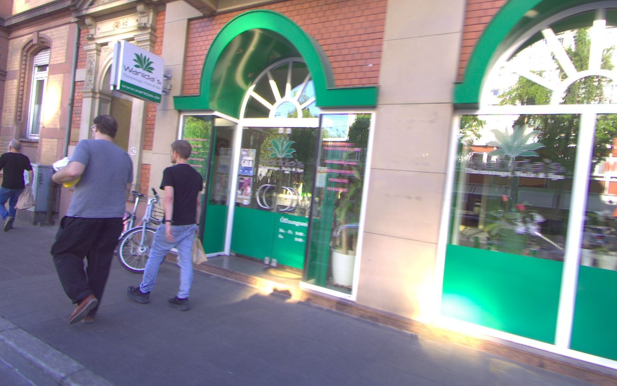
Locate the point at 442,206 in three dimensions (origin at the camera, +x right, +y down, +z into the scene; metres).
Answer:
(1.43, 0.14, 3.57)

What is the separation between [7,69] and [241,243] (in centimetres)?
870

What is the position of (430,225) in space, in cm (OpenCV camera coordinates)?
(132, 34, 363)

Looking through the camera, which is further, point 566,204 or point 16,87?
point 16,87

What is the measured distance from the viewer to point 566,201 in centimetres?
826

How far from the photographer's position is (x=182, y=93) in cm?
568

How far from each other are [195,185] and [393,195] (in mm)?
2196

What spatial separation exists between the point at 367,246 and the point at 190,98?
3539 millimetres

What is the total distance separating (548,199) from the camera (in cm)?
925

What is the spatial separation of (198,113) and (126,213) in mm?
2673

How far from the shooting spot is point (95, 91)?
704 cm

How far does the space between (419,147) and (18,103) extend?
10310mm

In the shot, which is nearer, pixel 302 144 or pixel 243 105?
pixel 243 105

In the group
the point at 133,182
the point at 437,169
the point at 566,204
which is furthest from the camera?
the point at 566,204

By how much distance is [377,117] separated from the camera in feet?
13.1

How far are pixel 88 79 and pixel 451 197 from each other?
24.4ft

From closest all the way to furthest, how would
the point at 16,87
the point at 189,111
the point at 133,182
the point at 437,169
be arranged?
the point at 133,182, the point at 437,169, the point at 189,111, the point at 16,87

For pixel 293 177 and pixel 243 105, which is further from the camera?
pixel 293 177

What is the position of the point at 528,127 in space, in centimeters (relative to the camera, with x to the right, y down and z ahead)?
(221, -64, 338)

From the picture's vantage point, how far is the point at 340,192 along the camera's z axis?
183 inches

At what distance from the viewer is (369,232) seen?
3.93 m

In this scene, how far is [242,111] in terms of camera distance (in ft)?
19.1

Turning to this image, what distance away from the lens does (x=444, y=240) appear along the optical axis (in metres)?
3.70
